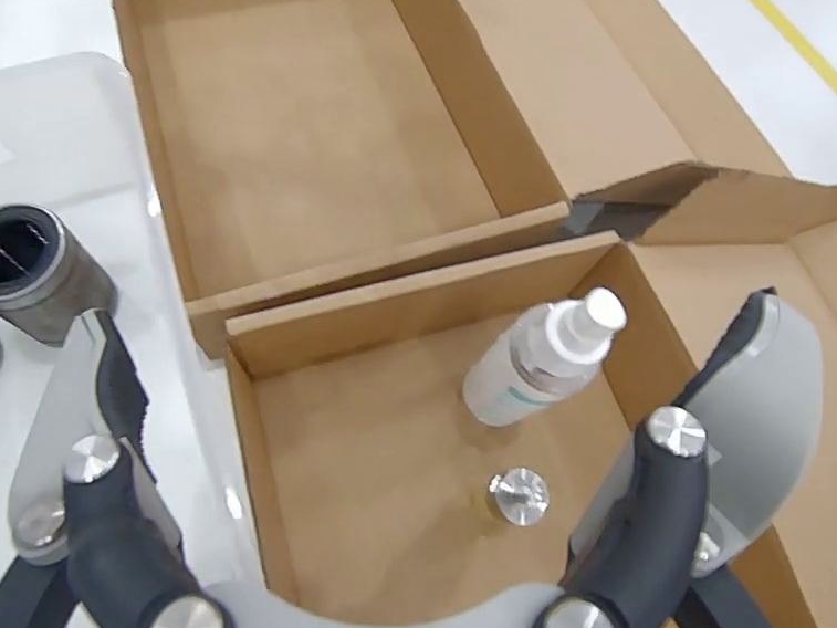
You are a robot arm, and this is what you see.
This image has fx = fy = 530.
To pick up the small round metal cap, how wide is it across? (Unit: inches)
Answer: 1.2 inches
Depth of the small round metal cap from the viewer? (Unit: inches)
Answer: 9.7 inches
